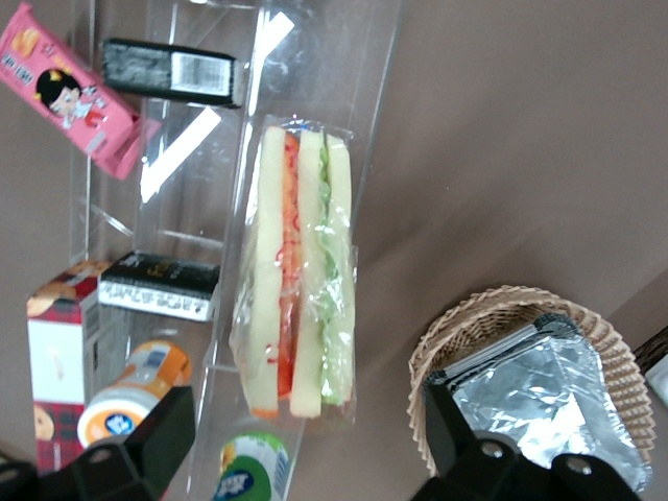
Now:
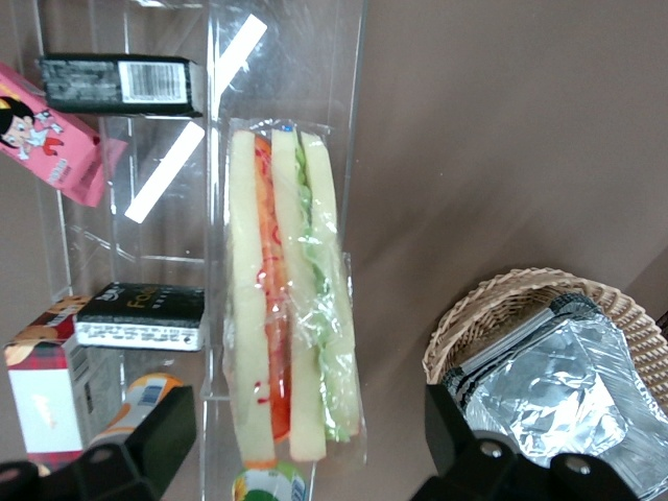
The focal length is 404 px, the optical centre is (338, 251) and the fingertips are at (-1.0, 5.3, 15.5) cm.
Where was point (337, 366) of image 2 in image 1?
[338, 341]
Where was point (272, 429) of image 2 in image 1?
[277, 386]
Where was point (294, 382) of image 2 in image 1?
[299, 349]
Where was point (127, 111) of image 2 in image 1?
[173, 97]
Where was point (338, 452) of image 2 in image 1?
[329, 416]
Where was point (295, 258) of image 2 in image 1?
[311, 244]
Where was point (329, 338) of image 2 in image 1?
[333, 316]
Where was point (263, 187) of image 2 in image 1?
[289, 179]
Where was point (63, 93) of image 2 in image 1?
[119, 74]
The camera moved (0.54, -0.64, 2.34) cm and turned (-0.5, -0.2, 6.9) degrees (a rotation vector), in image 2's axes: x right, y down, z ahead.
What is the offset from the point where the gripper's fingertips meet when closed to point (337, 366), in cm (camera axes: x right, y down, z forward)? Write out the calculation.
Same point in image 1: (338, 341)
Lens distortion: small
Corrected for the turn = (338, 341) rotated by (0.5, 0.2, -6.9) degrees = (350, 337)
Shift in y = 337 − 366 = -29 px
Pixels from centre = 337 − 251 = 86 px
Depth = (focal length × move down − pixels from centre × move ahead) / shift = (404 × (-0.64) − 86 × 2.34) / (-29) = (-258.56 − 201.24) / (-29) = -459.8 / (-29) = 15.9 cm
Right of the camera = (x − centre x) × depth / focal length = (337 − 338) × 15.9 / 404 = 0.0 cm
Down from the camera = (y − centre y) × depth / focal length = (366 − 251) × 15.9 / 404 = 4.5 cm
Offset = (right, down, depth) − fingertips = (0.0, 4.5, 15.9) − (-1.0, 5.3, 15.5) = (1.0, -0.8, 0.4) cm
Would the fingertips close on that exact spot? maybe
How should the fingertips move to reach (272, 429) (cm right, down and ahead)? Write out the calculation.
Same point in image 1: (277, 386)
Lens distortion: small
Corrected for the turn = (277, 386) rotated by (0.5, 0.2, -6.9) degrees = (295, 388)
Shift in y = 388 − 429 = -41 px
Pixels from centre = 388 − 251 = 137 px
Depth = (focal length × move down − pixels from centre × move ahead) / shift = (404 × (-0.64) − 137 × 2.34) / (-41) = (-258.56 − 320.58) / (-41) = -579.14 / (-41) = 14.1 cm
Right of the camera = (x − centre x) × depth / focal length = (272 − 338) × 14.1 / 404 = -2.3 cm
Down from the camera = (y − centre y) × depth / focal length = (429 − 251) × 14.1 / 404 = 6.2 cm
Offset = (right, down, depth) − fingertips = (-2.3, 6.2, 14.1) − (-1.0, 5.3, 15.5) = (-1.3, 0.9, -1.4) cm
Would the fingertips close on that exact spot? yes
